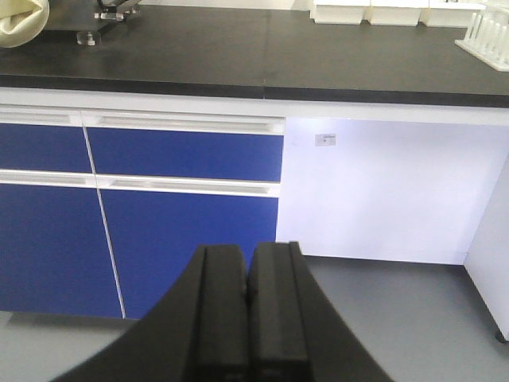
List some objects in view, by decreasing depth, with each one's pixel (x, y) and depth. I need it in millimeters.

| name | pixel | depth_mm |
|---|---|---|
| white plastic container | [440, 13] | 1075 |
| blue drawer cabinet | [54, 255] | 950 |
| blue drawer cabinet | [154, 235] | 897 |
| black metal device | [87, 18] | 848 |
| blue drawer cabinet | [22, 146] | 803 |
| blue drawer cabinet | [115, 151] | 795 |
| black metal device | [217, 322] | 82 |

